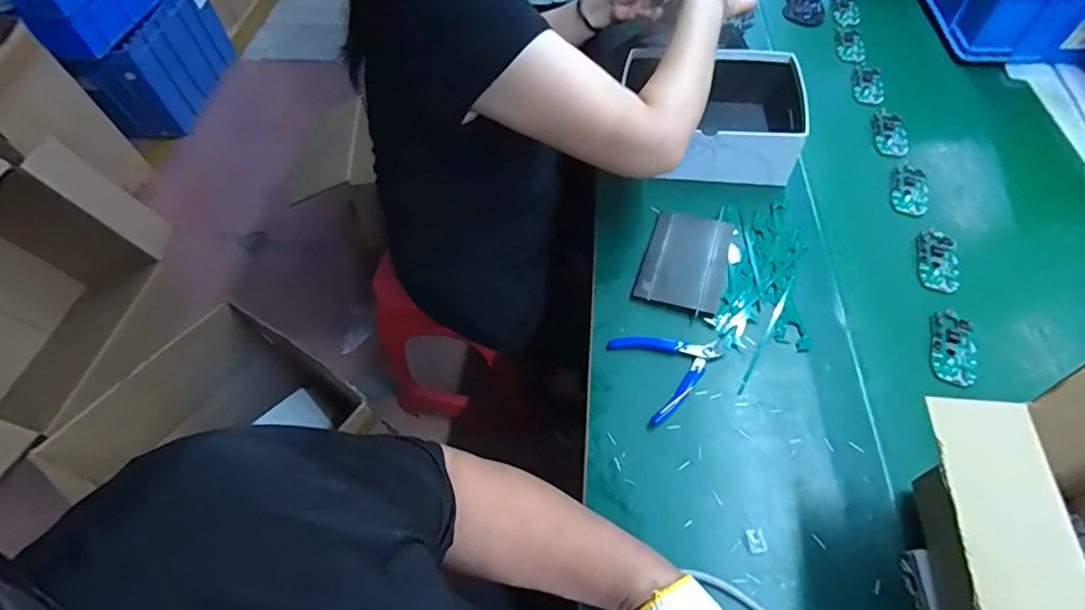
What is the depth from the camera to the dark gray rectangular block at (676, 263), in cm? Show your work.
Edge pixels: (696, 216), (674, 307)
True span across the line of sight ≈ 11.9 cm
Span in pixels = √((696 − 674)² + (307 − 216)²) = 94 px
Focal length ≈ 530 px
Distance from the camera = focal length × true span ÷ span in pixels = 530 × 11.9 ÷ 94 = 67.1 cm
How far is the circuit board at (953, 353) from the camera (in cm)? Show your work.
Edge pixels: (953, 311), (953, 385)
True span across the line of sight ≈ 8.5 cm
Span in pixels = 385 − 311 = 74 px
Distance from the camera = focal length × true span ÷ span in pixels = 530 × 8.5 ÷ 74 = 60.9 cm
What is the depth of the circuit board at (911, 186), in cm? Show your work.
Edge pixels: (909, 163), (909, 216)
True span across the line of sight ≈ 7.5 cm
Span in pixels = 216 − 163 = 53 px
Distance from the camera = focal length × true span ÷ span in pixels = 530 × 7.5 ÷ 53 = 75.0 cm
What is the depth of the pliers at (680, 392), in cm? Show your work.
Edge pixels: (605, 348), (716, 348)
True span across the line of sight ≈ 12.6 cm
Span in pixels = 716 − 605 = 111 px
Distance from the camera = focal length × true span ÷ span in pixels = 530 × 12.6 ÷ 111 = 60.2 cm
